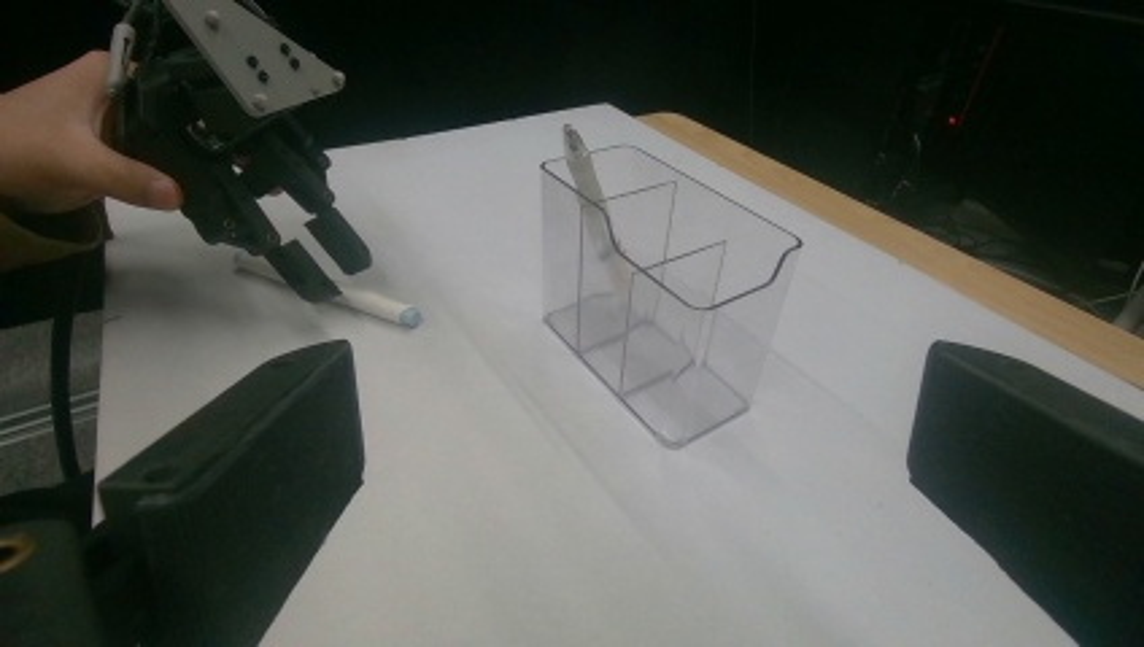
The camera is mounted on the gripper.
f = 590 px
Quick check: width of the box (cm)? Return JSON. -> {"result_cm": 13}
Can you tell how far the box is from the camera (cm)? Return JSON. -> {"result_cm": 27}
